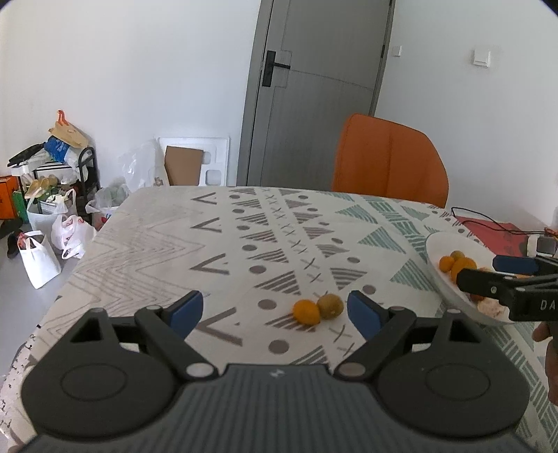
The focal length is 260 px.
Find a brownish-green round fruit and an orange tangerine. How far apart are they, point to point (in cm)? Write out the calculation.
Brownish-green round fruit: pixel (330, 306), depth ≈ 23.8 cm
Orange tangerine: pixel (306, 312), depth ≈ 23.0 cm
Difference in the image plane ≈ 2.5 cm
Depth difference = 23.8 − 23.0 = 0.8 cm
Total distance = √(difference in the image plane² + depth difference²) = √(2.5² + 0.8²) = 2.6 cm
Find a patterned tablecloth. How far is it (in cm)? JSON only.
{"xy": [244, 244], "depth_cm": 32.5}
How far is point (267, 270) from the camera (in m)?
0.285
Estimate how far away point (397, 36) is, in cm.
120.0
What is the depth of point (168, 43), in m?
1.115
